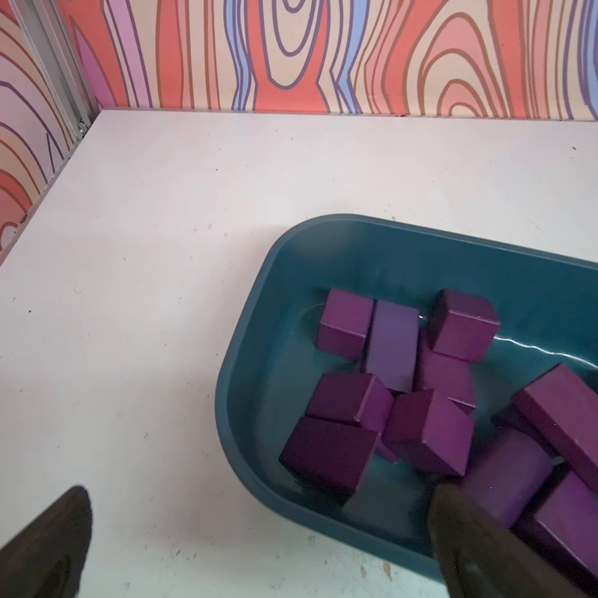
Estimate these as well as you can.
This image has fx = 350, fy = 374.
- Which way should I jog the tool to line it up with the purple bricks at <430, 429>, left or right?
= right
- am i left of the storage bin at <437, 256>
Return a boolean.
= True
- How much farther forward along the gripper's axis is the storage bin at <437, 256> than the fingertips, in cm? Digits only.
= 14.3
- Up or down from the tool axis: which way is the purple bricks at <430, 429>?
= down
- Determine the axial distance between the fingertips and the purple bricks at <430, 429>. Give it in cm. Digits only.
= 6.7
